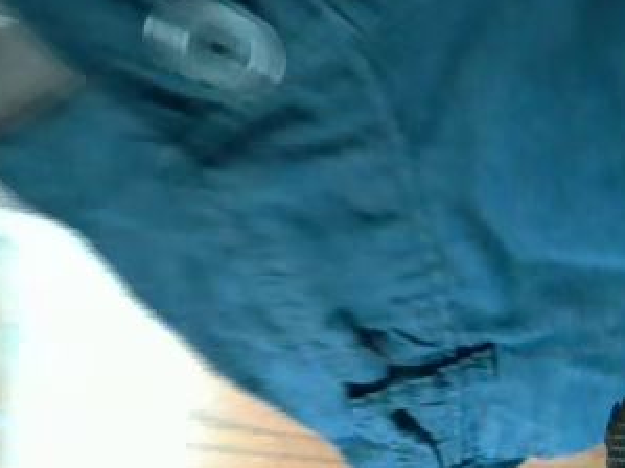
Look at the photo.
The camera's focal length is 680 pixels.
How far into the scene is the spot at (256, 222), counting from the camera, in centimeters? Approximately 14.7 cm
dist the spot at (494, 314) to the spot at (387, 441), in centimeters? Approximately 5.7 cm
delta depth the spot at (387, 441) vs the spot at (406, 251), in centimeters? Approximately 5.4 cm
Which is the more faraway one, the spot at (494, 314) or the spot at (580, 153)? The spot at (494, 314)
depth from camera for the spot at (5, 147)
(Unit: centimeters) Approximately 12.5 cm
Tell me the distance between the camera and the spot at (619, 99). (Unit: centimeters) Approximately 14.4 cm
